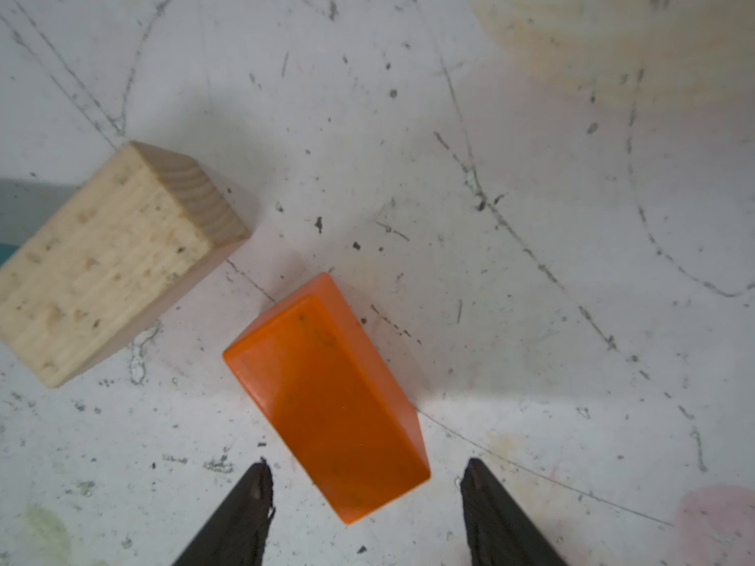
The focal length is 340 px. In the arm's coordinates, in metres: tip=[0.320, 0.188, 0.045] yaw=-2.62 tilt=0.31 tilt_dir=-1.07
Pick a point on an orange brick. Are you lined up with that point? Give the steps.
Orange brick: pixel (328, 394)
Going straight down, the gripper lands at: (364, 482)
Error right in the image ≈ -0.010 m
Error up in the image ≈ 0.024 m
Image right, in the arm's axes = (cos(yaw), sin(yaw)) = (cos(-2.62), sin(-2.62)) = (-0.867, -0.498)
Image up, in the arm's axes = (-sin(yaw), cos(yaw)) = (0.498, -0.867)
Move = error right · image right + error up · image up = -0.010 · (-0.867, -0.498) + 0.024 · (0.498, -0.867) = (0.021, -0.016) m
Target = tip + move = (0.320, 0.188) + (0.021, -0.016) = (0.341, 0.172) m
Distance to move = √(0.021² + (-0.016)²) = 0.026 m
Lined up (within 0.02 m)? 0.026 ≥ 0.02, so no
